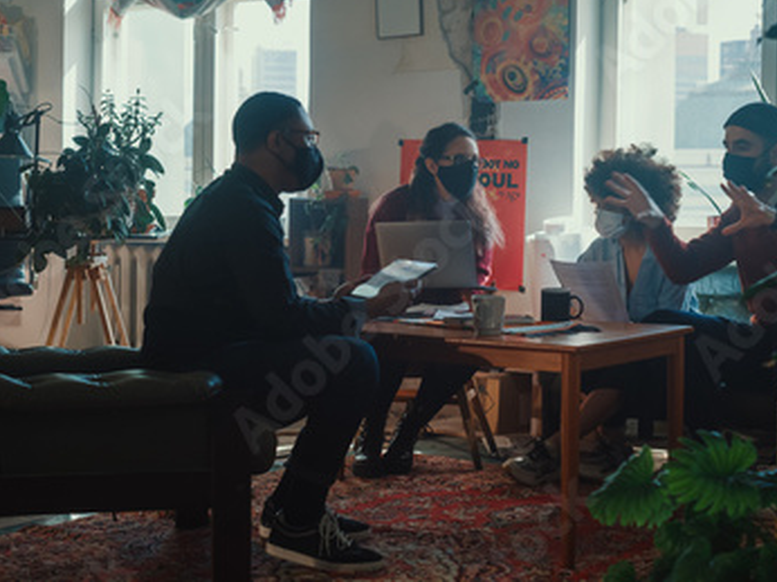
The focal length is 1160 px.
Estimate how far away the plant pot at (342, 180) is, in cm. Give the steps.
Edges: (325, 175), (359, 175)
Actual span ~ 15.3 cm
Span in pixels = 359 - 325 = 34 px
Depth = focal length * actual span / span in pixels = 1160 * 15.3 / 34 = 522.0 cm
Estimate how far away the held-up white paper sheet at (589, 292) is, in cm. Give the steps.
Edges: (551, 260), (628, 321)
Actual span ~ 30.0 cm
Span in pixels = sqrt((628 - 551)**2 + (321 - 260)**2) = 98 px
Depth = focal length * actual span / span in pixels = 1160 * 30.0 / 98 = 355.1 cm
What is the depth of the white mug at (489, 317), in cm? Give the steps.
Edges: (489, 293), (489, 336)
Actual span ~ 10.7 cm
Span in pixels = 336 - 293 = 43 px
Depth = focal length * actual span / span in pixels = 1160 * 10.7 / 43 = 288.7 cm
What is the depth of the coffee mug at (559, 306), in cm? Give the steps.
Edges: (540, 305), (584, 305)
Actual span ~ 12.1 cm
Span in pixels = 584 - 540 = 44 px
Depth = focal length * actual span / span in pixels = 1160 * 12.1 / 44 = 319.0 cm
